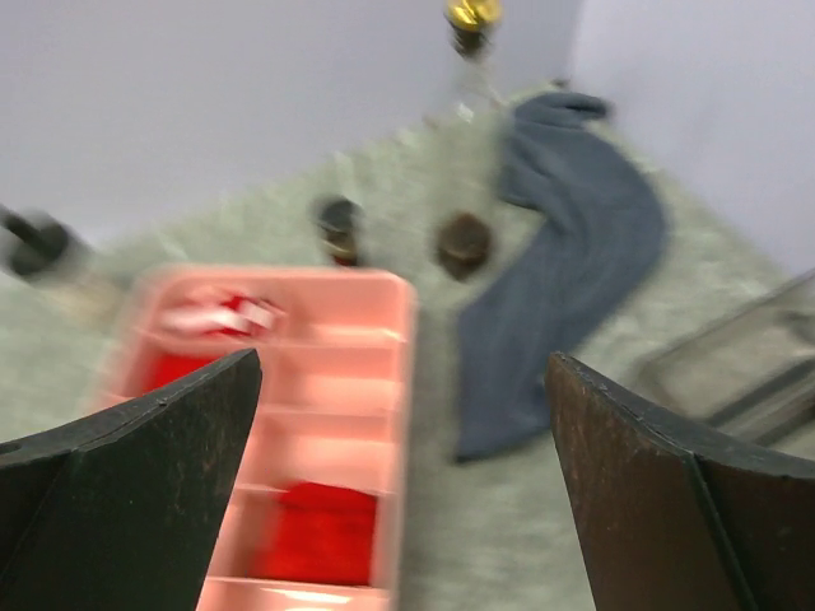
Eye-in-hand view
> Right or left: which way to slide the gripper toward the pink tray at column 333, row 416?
left
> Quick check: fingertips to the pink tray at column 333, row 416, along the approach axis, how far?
96 millimetres
